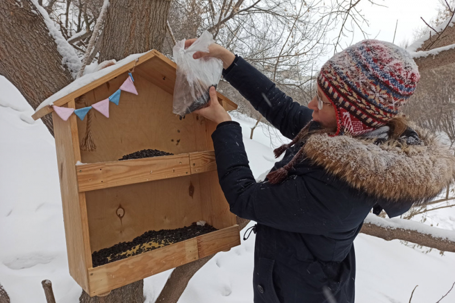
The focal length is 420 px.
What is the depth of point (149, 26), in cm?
120.0
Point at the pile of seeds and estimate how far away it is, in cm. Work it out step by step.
Pixel: (148, 243)
Edges: (91, 258), (211, 225)
Span in the image = √((211 - 91)² + (258 - 225)²) = 124 px
Physical span ≈ 35.9 cm
Depth = focal length · physical span / span in the image = 420 · 35.9 / 124 = 121.6 cm
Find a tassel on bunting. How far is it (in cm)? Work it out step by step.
Pixel: (88, 136)
Edges: (87, 150), (89, 111)
Span in the image = √((89 - 87)² + (150 - 111)²) = 39 px
Physical span ≈ 11.0 cm
Depth = focal length · physical span / span in the image = 420 · 11.0 / 39 = 118.5 cm
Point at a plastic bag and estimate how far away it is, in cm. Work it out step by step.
Pixel: (194, 75)
Edges: (186, 113), (205, 30)
Span in the image = √((205 - 186)² + (113 - 30)²) = 85 px
Physical span ≈ 22.7 cm
Depth = focal length · physical span / span in the image = 420 · 22.7 / 85 = 112.2 cm
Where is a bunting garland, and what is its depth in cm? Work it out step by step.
Pixel: (99, 104)
Edges: (60, 117), (135, 87)
Span in the image = √((135 - 60)² + (117 - 87)²) = 81 px
Physical span ≈ 21.1 cm
Depth = focal length · physical span / span in the image = 420 · 21.1 / 81 = 109.4 cm
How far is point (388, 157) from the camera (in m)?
0.894
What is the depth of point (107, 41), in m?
1.207
